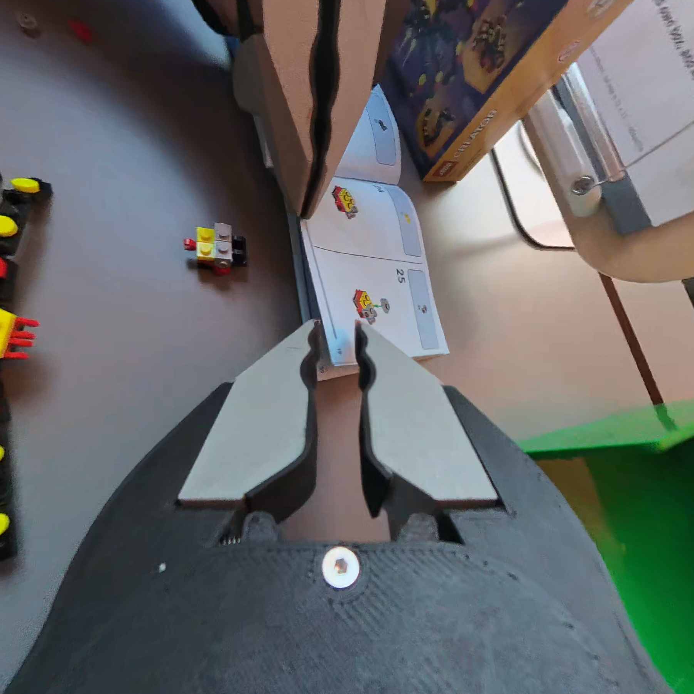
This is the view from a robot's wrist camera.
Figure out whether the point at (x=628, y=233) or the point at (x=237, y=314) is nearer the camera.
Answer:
point at (x=237, y=314)
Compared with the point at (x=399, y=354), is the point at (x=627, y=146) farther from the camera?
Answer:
yes
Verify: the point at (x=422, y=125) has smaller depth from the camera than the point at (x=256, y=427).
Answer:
no
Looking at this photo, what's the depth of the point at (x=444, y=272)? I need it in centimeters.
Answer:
23.6
